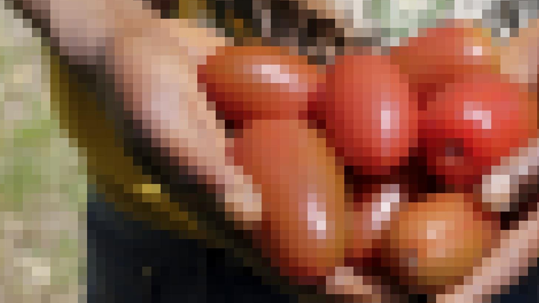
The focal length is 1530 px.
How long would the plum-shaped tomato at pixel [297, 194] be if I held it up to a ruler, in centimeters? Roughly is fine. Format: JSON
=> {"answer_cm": 8}
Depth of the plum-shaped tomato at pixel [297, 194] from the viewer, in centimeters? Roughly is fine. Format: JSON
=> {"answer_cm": 68}
